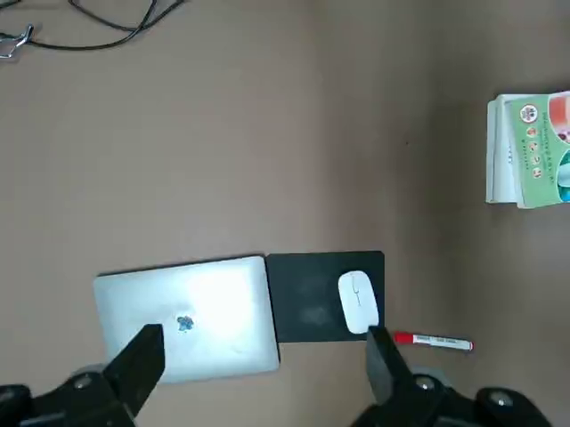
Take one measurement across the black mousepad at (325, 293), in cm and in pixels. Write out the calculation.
Actual size ~ 16.1 cm
Opposite edges: (324, 253), (327, 341)
Size in pixels = sqrt((327 - 324)**2 + (341 - 253)**2) = 88 px
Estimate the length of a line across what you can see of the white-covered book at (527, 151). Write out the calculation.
Actual size ~ 18.2 cm
Opposite edges: (527, 94), (527, 208)
Size in pixels = 208 - 94 = 114 px
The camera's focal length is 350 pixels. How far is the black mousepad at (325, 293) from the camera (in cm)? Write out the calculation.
Distance from the camera = focal length * actual size / size in pixels = 350 * 16.1 / 88 = 64.0 cm
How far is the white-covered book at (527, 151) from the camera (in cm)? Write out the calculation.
Distance from the camera = focal length * actual size / size in pixels = 350 * 18.2 / 114 = 55.9 cm
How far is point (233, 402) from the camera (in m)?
0.633
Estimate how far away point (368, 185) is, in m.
0.598
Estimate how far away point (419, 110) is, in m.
0.587
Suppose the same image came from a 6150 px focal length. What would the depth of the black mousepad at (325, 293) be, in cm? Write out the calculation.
Distance from the camera = focal length * actual size / size in pixels = 6150 * 16.1 / 88 = 1125.2 cm
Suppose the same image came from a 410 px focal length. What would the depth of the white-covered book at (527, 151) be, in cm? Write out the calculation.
Distance from the camera = focal length * actual size / size in pixels = 410 * 18.2 / 114 = 65.5 cm
